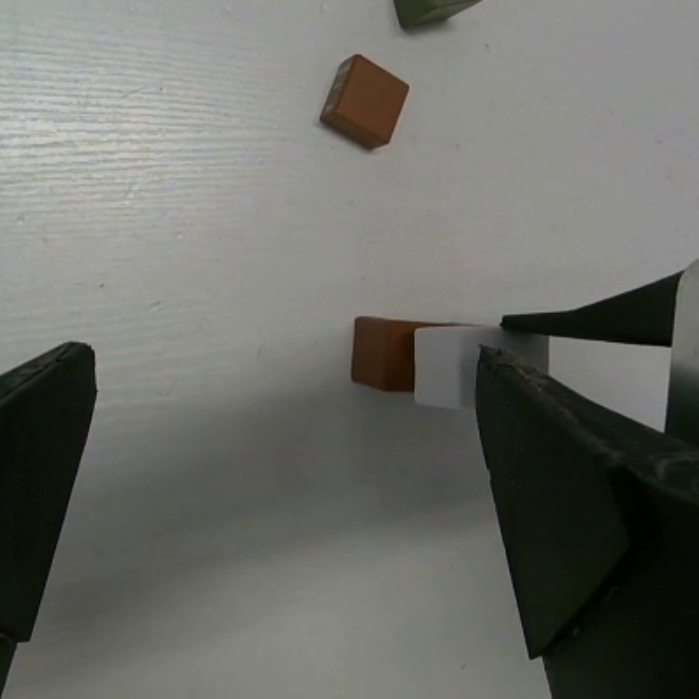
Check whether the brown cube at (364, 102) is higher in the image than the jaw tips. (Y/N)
Y

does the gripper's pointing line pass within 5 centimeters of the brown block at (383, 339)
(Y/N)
N

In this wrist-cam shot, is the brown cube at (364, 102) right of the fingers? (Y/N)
Y

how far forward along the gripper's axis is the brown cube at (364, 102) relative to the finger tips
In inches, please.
6.5 inches

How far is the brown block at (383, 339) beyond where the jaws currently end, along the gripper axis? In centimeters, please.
8.3 centimeters

